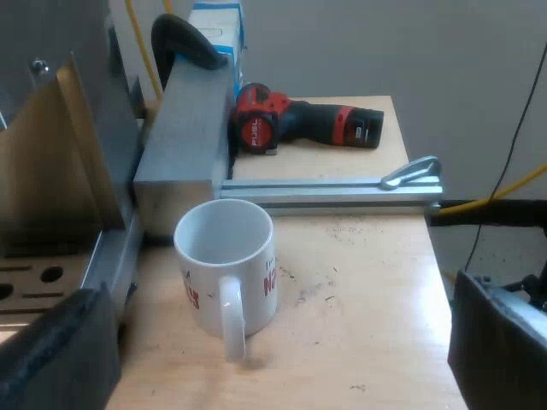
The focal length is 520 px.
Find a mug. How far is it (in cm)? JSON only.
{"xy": [226, 274], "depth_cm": 40.7}
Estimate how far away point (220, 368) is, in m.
0.444
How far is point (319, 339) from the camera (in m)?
0.462
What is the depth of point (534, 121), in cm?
141.4
